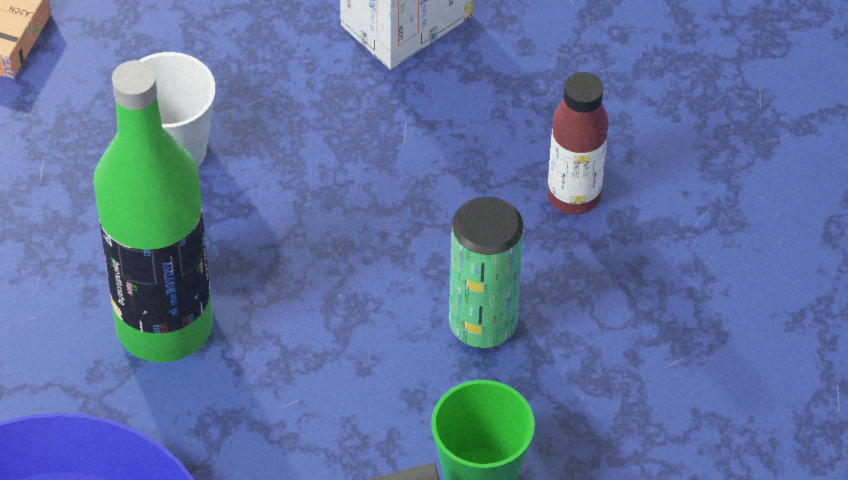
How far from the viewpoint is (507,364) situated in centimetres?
207.2

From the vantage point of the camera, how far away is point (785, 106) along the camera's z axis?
2224mm

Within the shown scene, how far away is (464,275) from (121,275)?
0.26 meters

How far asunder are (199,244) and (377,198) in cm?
22.4

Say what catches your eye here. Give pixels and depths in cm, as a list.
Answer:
- can (485,271): 199.1 cm
- cup (482,431): 200.9 cm

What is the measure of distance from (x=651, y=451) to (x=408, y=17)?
0.43 meters

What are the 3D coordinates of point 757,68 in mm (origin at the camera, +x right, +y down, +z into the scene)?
(280, -144, 2247)

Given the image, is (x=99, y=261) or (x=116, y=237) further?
(x=99, y=261)

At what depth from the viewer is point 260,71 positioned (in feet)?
7.35

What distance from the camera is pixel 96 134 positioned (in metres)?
2.20

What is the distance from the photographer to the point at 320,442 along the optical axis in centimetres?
202.9

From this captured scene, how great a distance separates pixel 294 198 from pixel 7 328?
25.4 cm

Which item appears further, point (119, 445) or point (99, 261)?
point (99, 261)

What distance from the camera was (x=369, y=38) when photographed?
224.0cm

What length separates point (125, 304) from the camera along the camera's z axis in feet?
6.62

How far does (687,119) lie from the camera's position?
2.21 m

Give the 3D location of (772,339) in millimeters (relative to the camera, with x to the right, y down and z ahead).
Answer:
(271, 78, 2088)

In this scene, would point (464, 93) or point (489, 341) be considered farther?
point (464, 93)
